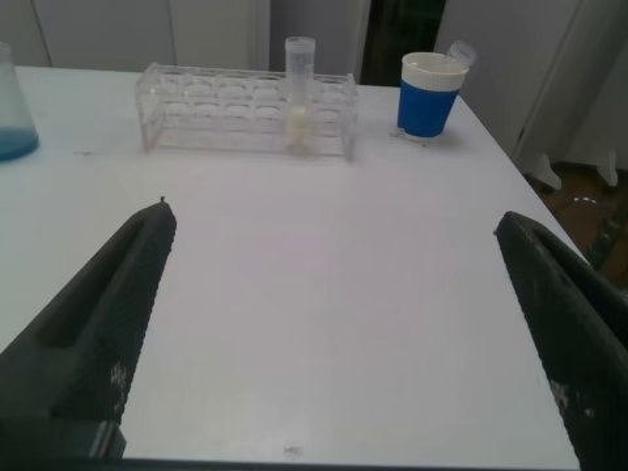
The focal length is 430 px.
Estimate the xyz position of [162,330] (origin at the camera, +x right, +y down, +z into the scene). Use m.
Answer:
(-0.106, 0.067, 0.293)

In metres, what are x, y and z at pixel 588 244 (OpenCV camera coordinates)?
(0.977, 0.031, 1.536)

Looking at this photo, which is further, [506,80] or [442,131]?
[506,80]

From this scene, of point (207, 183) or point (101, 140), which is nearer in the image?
point (207, 183)

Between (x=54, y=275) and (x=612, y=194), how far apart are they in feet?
6.869

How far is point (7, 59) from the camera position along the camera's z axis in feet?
1.317

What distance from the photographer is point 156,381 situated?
0.263 meters

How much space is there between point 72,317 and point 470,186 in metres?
0.452

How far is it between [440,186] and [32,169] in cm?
43.2

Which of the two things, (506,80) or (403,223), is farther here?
(506,80)

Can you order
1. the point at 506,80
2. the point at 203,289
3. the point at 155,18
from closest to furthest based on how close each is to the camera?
the point at 203,289 < the point at 155,18 < the point at 506,80

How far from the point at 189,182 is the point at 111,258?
0.354 metres

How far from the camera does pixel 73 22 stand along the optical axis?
1.260m

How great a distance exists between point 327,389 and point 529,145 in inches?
67.23

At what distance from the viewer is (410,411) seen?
263mm

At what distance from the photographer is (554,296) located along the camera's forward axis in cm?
9.4

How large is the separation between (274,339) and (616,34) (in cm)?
191.3

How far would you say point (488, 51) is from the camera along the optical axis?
1.492 meters

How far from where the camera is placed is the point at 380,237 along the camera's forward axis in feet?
1.278

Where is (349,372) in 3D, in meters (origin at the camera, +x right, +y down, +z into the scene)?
(0.024, 0.090, 0.280)

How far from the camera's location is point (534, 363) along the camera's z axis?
0.980 ft

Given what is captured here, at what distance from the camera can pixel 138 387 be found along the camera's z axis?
259 millimetres

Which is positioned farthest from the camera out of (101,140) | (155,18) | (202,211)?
(155,18)
